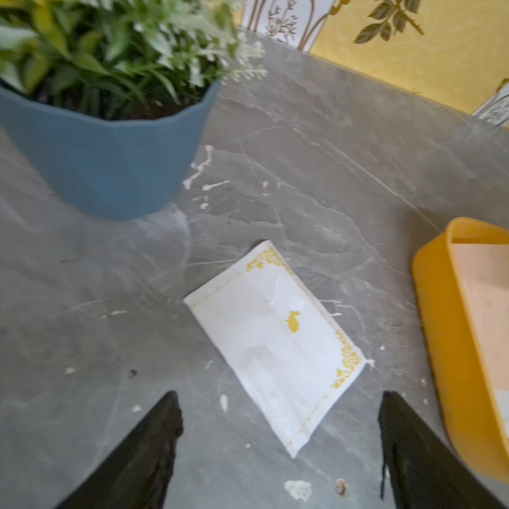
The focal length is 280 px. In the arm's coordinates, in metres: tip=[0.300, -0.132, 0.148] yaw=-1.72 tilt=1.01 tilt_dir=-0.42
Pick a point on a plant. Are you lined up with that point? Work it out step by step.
Plant: at (109, 59)
Spot straight below the gripper: (203, 407)
Gap right in the image ~ -0.080 m
Gap up in the image ~ 0.120 m
Image right, in the arm's axes = (cos(yaw), sin(yaw)) = (cos(-1.72), sin(-1.72)) = (-0.149, -0.989)
Image up, in the arm's axes = (-sin(yaw), cos(yaw)) = (0.989, -0.149)
Move = gap right * image right + gap up * image up = -0.080 * (-0.149, -0.989) + 0.120 * (0.989, -0.149) = (0.131, 0.061) m
New position = tip + move = (0.300, -0.132) + (0.131, 0.061) = (0.431, -0.071) m
Distance to move = sqrt(0.131**2 + 0.061**2) = 0.145 m
Lined up (within 0.02 m)? 0.145 >= 0.02, so no
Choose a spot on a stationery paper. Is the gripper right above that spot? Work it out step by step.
Stationery paper: at (293, 357)
Spot straight below the gripper: (203, 407)
Gap right in the image ~ 0.071 m
Gap up in the image ~ 0.035 m
Image right, in the arm's axes = (cos(yaw), sin(yaw)) = (cos(-1.72), sin(-1.72)) = (-0.149, -0.989)
Image up, in the arm's axes = (-sin(yaw), cos(yaw)) = (0.989, -0.149)
Move = gap right * image right + gap up * image up = 0.071 * (-0.149, -0.989) + 0.035 * (0.989, -0.149) = (0.024, -0.075) m
New position = tip + move = (0.300, -0.132) + (0.024, -0.075) = (0.324, -0.207) m
Distance to move = sqrt(0.024**2 + (-0.075)**2) = 0.079 m
Lined up (within 0.02 m)? 0.079 >= 0.02, so no
